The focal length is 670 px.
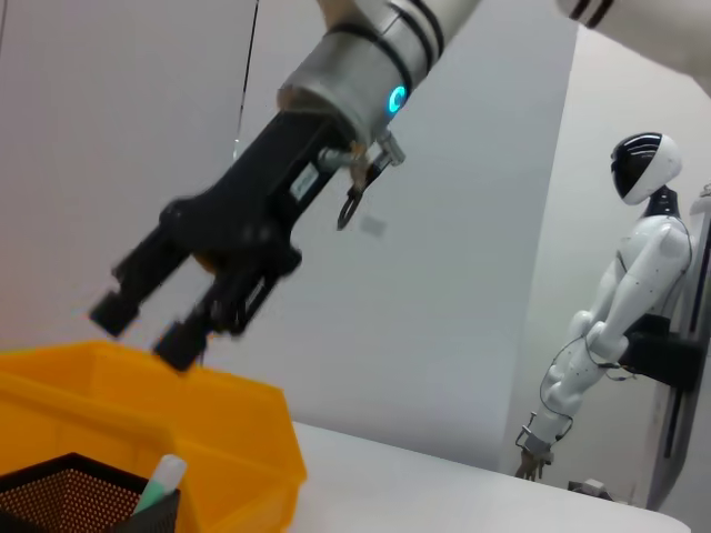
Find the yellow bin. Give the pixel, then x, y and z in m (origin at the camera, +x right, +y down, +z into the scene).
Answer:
(223,416), at (-0.099, 0.118, 0.539)

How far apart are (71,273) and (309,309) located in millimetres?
294

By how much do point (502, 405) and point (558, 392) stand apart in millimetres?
1170

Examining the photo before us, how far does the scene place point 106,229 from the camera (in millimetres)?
730

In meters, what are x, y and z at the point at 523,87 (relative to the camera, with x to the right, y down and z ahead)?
(0.214, -0.222, 0.828)

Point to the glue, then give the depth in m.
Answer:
(168,476), 0.330 m

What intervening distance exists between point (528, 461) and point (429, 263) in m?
1.35

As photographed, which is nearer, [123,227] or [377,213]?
[123,227]

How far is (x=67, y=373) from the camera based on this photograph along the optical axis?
0.55m

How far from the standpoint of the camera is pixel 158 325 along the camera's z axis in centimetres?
78.9

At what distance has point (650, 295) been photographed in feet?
5.98

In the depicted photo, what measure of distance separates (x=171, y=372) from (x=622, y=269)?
5.725 ft

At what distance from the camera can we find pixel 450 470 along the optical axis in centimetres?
77.2

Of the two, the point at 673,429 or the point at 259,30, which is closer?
the point at 259,30

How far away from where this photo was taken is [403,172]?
857 mm

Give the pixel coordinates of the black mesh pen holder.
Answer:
[67,493]

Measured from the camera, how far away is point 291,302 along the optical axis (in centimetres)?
89.0

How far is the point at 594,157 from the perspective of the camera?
7.959ft

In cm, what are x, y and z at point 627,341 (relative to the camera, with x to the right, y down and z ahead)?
(76.1, 19.7, 186.2)

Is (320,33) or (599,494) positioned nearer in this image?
(320,33)
